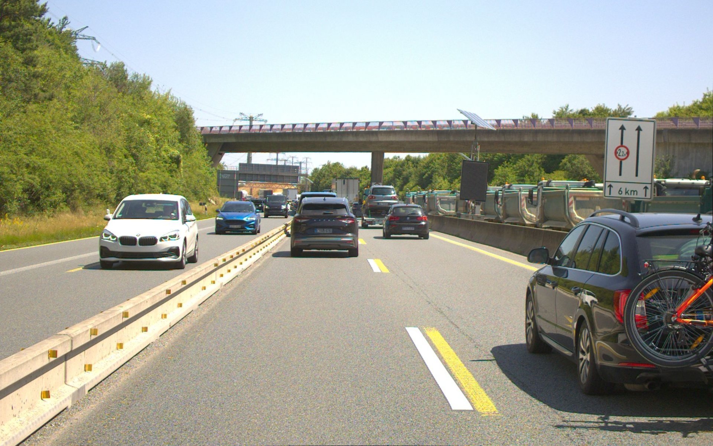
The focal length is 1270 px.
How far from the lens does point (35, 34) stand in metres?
66.0

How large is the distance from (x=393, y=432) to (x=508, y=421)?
3.15ft

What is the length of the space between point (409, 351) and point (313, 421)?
13.4 ft

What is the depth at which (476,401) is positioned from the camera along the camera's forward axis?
9725 millimetres

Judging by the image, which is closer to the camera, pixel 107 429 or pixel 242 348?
pixel 107 429

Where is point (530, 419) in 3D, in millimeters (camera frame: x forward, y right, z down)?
(8854, 1229, 1392)

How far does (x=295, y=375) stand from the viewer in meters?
11.1

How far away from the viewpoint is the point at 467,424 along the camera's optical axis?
28.6 feet

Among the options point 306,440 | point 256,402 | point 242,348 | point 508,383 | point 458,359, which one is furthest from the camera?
point 242,348

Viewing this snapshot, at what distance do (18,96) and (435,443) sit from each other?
50.2m

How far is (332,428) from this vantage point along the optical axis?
27.8 feet

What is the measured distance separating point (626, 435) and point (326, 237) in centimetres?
2491

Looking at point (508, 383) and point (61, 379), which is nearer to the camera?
point (61, 379)

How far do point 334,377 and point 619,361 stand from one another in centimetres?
269

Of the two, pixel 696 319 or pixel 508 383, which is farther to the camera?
pixel 508 383

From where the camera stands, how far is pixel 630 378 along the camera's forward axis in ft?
28.6

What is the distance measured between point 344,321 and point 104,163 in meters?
55.8

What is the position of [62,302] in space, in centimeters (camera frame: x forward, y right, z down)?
(1794, -412, 118)

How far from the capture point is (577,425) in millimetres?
8677

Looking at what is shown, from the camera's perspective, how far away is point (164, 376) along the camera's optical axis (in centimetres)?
1090

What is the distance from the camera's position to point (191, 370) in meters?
11.2

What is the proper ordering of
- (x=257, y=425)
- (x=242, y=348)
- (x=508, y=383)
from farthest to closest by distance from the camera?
1. (x=242, y=348)
2. (x=508, y=383)
3. (x=257, y=425)

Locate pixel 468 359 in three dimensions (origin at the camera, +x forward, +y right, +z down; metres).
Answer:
(12.25, 1.10, 1.35)
